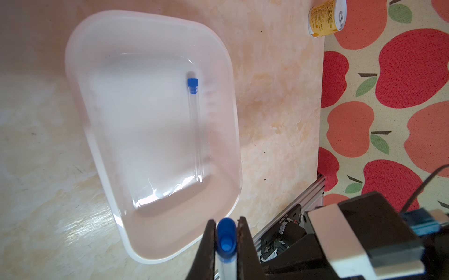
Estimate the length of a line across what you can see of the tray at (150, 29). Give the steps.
Actual size ≈ 16.1 cm
Edge pixels: (90, 149), (236, 104)
Size in the image = √((236 − 90)² + (149 − 104)²) = 153 px
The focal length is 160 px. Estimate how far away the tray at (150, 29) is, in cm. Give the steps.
Distance from the camera = focal length × actual size / size in the image = 160 × 16.1 / 153 = 16.8 cm
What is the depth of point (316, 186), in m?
0.608
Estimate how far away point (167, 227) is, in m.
0.227
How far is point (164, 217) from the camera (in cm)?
24.2
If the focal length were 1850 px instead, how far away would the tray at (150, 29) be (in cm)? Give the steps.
Distance from the camera = focal length × actual size / size in the image = 1850 × 16.1 / 153 = 194.7 cm
